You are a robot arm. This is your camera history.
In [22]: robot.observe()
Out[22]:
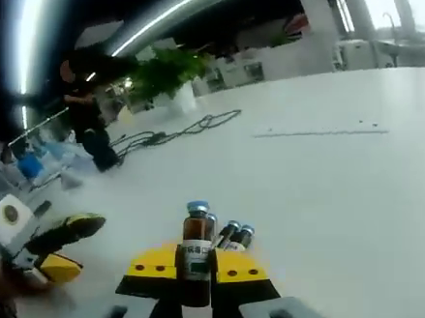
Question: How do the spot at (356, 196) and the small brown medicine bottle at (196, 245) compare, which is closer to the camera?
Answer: small brown medicine bottle at (196, 245)

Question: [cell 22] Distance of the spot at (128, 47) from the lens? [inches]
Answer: 151.6

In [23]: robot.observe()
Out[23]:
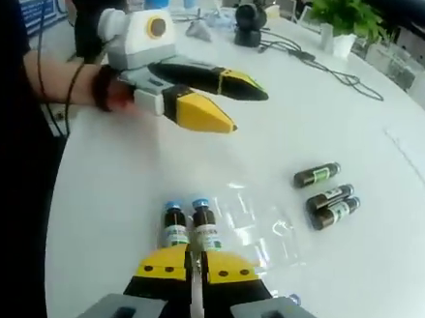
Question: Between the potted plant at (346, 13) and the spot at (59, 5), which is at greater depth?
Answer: spot at (59, 5)

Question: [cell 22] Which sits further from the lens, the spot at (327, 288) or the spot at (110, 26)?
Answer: spot at (110, 26)

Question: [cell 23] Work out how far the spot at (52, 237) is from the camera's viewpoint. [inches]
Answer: 5.6

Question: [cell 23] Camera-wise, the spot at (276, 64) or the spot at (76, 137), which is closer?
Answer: spot at (76, 137)

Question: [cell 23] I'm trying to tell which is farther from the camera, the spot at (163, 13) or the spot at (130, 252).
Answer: spot at (163, 13)

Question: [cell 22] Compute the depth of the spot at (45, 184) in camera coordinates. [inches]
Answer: 29.0

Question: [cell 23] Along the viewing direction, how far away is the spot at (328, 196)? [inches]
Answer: 7.3

